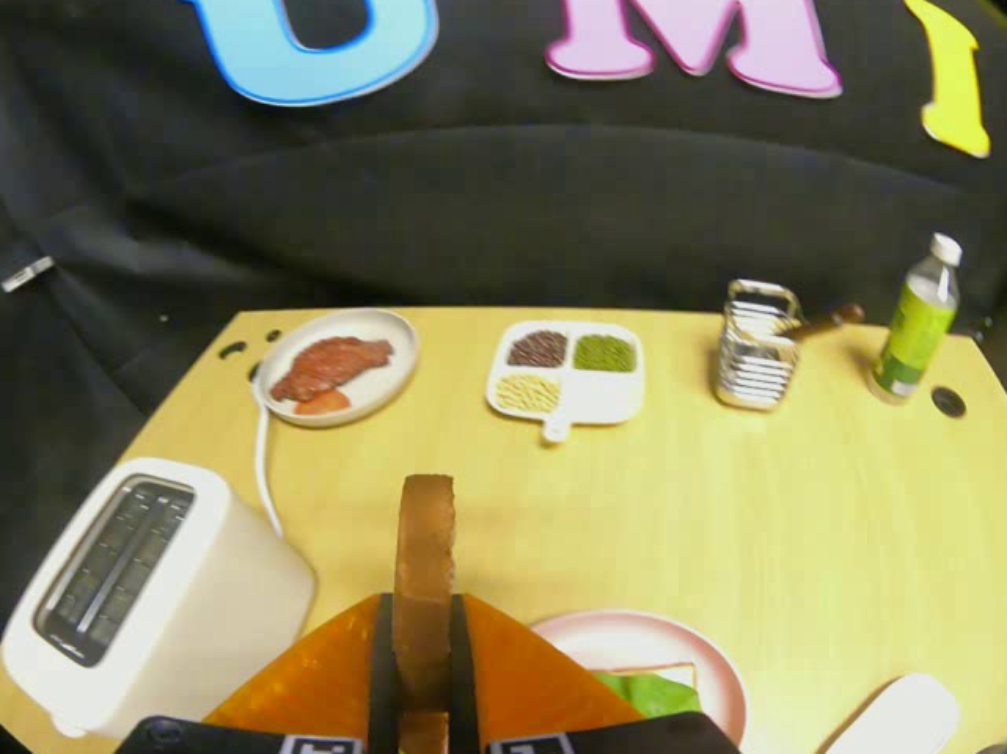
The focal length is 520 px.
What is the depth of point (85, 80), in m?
0.49
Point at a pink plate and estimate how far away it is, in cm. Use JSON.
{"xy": [613, 638], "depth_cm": 30.6}
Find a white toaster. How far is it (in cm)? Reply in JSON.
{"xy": [159, 611], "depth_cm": 22.4}
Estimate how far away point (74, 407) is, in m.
0.80
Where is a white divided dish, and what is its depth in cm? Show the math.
Pixel: (599, 391)
Opposite edges: (487, 381), (643, 381)
Size in the image = 643 - 487 = 156 px
Physical size ≈ 16.1 cm
Depth = focal length · physical size / size in the image = 520 · 16.1 / 156 = 53.7 cm
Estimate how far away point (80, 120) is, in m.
0.56
